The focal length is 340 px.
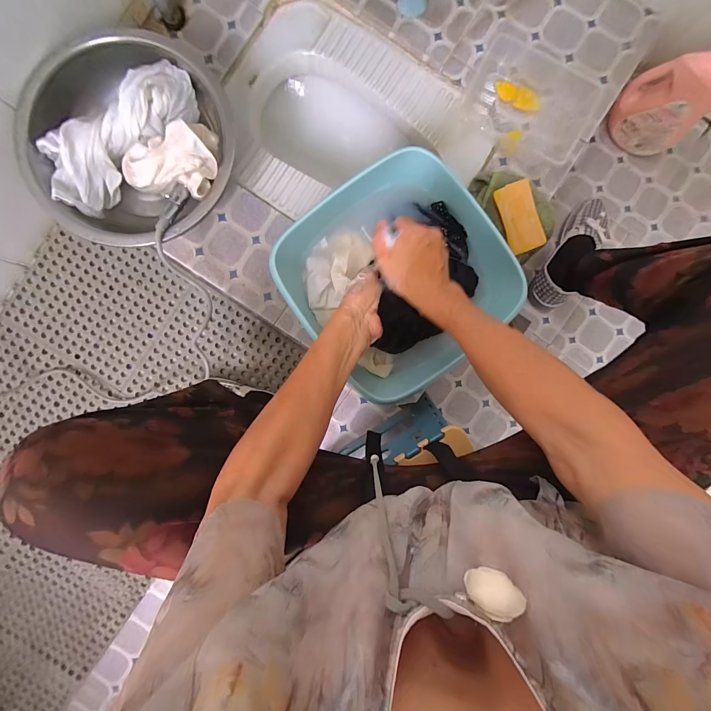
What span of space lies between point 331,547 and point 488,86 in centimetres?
78.8

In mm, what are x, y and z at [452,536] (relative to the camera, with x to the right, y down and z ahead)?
(67, 125, 236)

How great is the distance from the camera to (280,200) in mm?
635

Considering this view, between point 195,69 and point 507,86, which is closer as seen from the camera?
point 195,69

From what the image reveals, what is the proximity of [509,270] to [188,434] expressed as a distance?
0.494 m

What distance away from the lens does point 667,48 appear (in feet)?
2.189

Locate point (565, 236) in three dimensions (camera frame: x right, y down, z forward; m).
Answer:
(0.439, -0.249, 0.711)

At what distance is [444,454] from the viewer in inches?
16.36

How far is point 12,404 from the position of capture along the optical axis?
0.732 metres

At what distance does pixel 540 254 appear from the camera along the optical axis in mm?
746

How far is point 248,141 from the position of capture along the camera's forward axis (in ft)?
2.094

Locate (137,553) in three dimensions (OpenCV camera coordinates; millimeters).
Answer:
(-193, 175, 301)

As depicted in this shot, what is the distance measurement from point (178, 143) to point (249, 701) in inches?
24.94

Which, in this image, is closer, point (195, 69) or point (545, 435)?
point (545, 435)

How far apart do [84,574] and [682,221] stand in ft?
4.974

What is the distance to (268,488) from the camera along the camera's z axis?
31.4cm

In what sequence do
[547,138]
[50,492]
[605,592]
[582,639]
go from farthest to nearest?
[547,138]
[50,492]
[605,592]
[582,639]

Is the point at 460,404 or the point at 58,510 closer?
the point at 58,510

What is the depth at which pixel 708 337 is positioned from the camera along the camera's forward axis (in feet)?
1.078

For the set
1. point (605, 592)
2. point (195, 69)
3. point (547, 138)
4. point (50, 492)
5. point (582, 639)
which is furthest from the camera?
point (547, 138)

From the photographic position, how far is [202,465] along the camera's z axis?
13.85 inches

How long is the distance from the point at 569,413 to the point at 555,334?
515 millimetres

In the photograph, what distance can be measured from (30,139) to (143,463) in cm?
57.0
